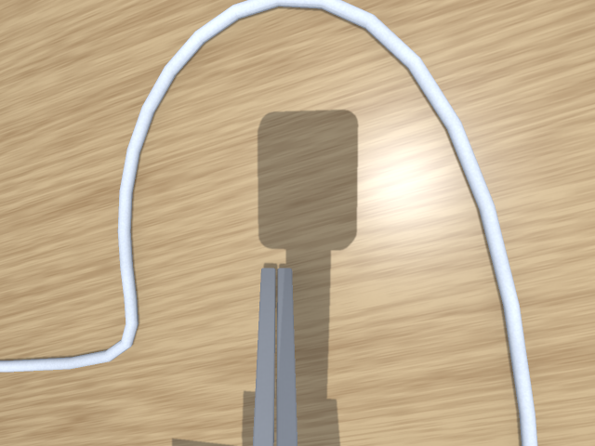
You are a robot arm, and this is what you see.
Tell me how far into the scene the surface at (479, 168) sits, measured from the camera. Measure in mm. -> The surface at (479, 168) sits about 126 mm away.
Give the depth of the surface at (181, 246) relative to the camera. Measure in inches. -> That's 5.8 in.
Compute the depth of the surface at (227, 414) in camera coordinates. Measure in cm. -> Its depth is about 15.1 cm.
